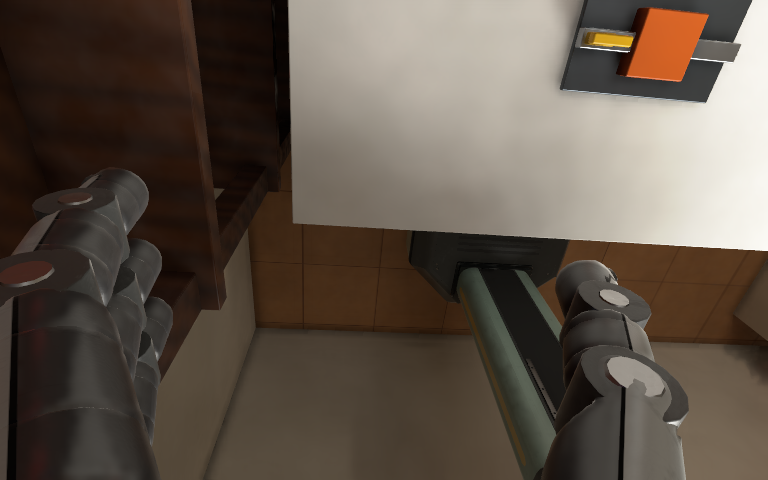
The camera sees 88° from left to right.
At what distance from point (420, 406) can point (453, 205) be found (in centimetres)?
108.8

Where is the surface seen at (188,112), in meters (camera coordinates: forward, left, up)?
(0.338, 0.166, 0.108)

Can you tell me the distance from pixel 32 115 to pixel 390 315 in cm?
146.2

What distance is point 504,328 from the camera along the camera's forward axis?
1018 millimetres

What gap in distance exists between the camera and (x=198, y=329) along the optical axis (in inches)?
40.56

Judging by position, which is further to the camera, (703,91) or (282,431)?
(282,431)

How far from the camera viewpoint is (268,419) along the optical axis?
51.63 inches

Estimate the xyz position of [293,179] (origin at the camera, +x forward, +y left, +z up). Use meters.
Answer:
(0.501, 0.114, 0.076)

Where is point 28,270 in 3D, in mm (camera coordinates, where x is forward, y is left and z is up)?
(66, 59, -5)

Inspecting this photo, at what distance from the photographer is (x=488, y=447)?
1293 millimetres

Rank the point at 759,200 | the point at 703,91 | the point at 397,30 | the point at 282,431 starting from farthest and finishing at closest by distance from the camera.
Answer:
the point at 282,431 → the point at 759,200 → the point at 703,91 → the point at 397,30

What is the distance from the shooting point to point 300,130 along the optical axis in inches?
18.60

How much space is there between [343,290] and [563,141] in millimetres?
1235

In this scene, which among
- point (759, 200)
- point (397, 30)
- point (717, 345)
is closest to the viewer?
point (397, 30)

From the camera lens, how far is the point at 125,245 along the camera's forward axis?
0.331 feet

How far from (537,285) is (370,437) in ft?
2.44

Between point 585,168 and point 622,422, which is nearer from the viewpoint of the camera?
point 622,422

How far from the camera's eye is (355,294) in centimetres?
163.3

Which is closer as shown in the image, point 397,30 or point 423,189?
point 397,30

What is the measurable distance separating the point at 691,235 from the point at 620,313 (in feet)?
1.95

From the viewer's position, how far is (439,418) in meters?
1.37

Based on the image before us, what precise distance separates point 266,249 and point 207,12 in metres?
1.00

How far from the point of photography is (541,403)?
0.82 metres
